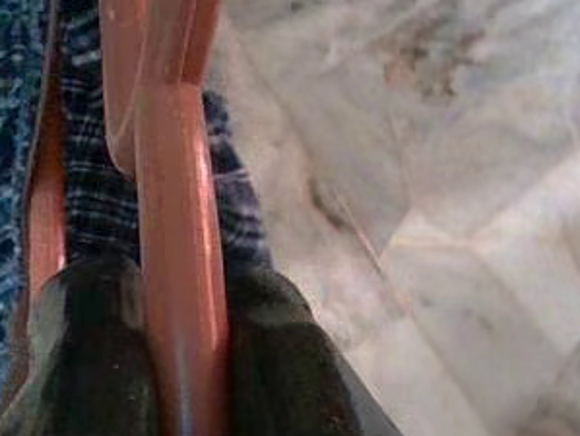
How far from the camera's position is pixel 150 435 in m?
0.061

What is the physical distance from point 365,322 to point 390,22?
19.59 inches

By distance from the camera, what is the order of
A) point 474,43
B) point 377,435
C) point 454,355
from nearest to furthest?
point 377,435
point 454,355
point 474,43

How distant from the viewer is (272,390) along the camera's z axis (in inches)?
2.60

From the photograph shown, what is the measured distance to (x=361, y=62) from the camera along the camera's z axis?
3.740ft

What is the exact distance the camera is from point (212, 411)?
6.8 cm

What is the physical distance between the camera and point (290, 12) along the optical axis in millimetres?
1183

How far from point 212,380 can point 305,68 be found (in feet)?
3.521

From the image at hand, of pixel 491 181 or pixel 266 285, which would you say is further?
pixel 491 181

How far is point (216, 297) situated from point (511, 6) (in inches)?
49.50

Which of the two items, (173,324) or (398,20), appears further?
(398,20)

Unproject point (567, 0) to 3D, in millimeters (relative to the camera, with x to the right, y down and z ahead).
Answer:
(405, -319, 1270)

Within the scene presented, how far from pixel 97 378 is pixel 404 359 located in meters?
0.852

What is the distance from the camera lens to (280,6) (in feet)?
3.901

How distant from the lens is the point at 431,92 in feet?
3.689

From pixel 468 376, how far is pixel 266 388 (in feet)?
2.827

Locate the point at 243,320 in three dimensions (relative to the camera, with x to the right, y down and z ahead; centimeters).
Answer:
(-0.4, 1.0, 7.4)

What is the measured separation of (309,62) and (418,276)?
356 millimetres

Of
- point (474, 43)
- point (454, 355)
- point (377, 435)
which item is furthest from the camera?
point (474, 43)

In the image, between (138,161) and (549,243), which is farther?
(549,243)

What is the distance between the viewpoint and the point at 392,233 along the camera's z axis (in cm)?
98.2

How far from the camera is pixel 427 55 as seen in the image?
1166 mm

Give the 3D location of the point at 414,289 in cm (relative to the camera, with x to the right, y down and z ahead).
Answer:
(14.2, 8.5, 94.1)
